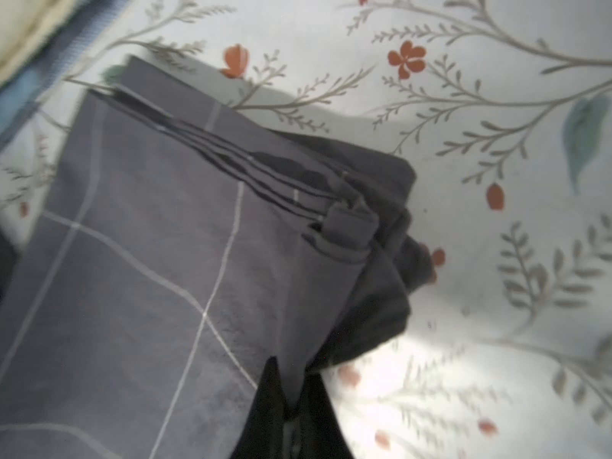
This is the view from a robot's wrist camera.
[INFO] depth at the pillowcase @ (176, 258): 5 inches
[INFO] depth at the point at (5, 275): 6 inches
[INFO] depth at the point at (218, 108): 5 inches
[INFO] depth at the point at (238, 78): 5 inches
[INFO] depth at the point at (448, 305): 4 inches
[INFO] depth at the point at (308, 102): 5 inches
